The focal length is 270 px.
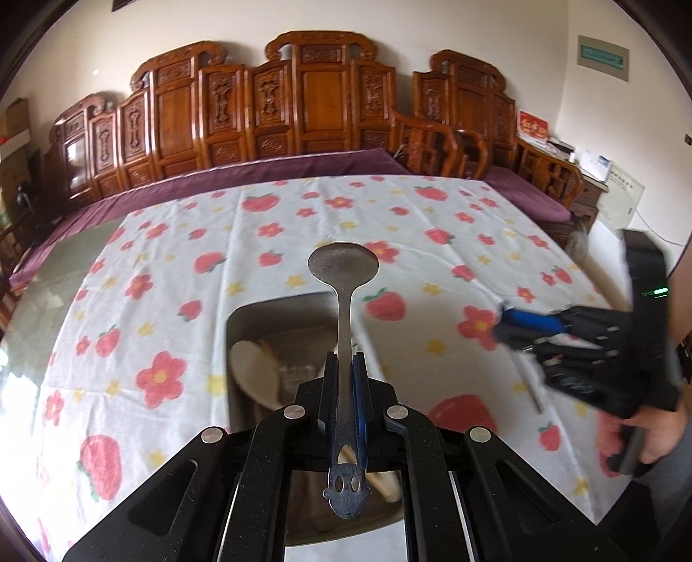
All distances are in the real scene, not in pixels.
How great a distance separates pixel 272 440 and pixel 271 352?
0.206 metres

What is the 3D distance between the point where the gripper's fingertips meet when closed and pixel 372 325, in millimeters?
170

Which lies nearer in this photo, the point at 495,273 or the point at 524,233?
the point at 495,273

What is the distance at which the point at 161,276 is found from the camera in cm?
34.2

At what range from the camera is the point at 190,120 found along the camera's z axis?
2.859ft

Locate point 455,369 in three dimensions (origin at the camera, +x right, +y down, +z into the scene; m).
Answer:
(0.117, 0.081, 0.259)

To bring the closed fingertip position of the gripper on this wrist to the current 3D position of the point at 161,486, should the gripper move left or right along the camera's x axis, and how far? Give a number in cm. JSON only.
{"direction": "left", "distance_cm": 4.7}

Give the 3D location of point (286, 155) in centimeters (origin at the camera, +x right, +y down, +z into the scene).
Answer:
(-27.3, -63.4, 108.1)

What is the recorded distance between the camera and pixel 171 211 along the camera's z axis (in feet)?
1.606

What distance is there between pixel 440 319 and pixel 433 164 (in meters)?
0.745

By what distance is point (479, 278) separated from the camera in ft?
1.197

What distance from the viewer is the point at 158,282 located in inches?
13.05

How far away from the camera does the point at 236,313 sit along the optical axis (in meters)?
0.234

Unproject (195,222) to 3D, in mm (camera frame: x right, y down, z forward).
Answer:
(-295, -140, 449)

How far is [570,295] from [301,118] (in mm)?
1190

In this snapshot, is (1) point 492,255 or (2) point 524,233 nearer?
(1) point 492,255

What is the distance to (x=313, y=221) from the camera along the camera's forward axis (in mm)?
450

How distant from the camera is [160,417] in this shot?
199mm

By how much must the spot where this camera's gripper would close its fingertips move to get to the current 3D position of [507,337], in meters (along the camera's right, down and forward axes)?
(0.132, 0.000, 0.056)

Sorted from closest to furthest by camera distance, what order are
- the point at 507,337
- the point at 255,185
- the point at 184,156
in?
the point at 507,337 < the point at 255,185 < the point at 184,156

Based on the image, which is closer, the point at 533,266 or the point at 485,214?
the point at 533,266

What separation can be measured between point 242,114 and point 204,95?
0.228 meters

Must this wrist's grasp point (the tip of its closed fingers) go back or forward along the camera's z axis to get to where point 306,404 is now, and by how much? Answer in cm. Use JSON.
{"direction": "back", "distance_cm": 4.4}

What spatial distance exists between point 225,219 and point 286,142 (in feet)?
2.660

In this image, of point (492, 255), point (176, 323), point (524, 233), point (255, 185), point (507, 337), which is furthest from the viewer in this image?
point (255, 185)

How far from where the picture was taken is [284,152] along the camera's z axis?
1.072m

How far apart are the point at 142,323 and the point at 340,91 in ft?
3.959
